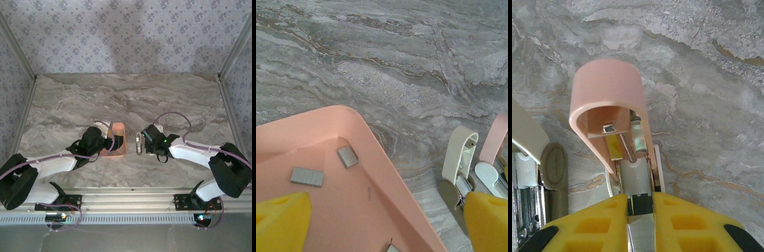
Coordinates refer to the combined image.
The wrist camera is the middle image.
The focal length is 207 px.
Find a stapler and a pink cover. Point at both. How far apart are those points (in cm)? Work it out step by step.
Stapler: at (459, 157), depth ≈ 17.8 cm
Pink cover: at (498, 137), depth ≈ 20.6 cm
Difference in the image plane ≈ 5.2 cm
Depth difference = 20.6 - 17.8 = 2.8 cm
Distance = √(difference in the image plane² + depth difference²) = √(5.2² + 2.8²) = 5.9 cm
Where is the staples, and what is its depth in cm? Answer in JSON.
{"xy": [307, 176], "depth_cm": 17.7}
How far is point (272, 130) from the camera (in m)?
0.161
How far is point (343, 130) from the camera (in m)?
0.207
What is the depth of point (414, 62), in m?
0.320
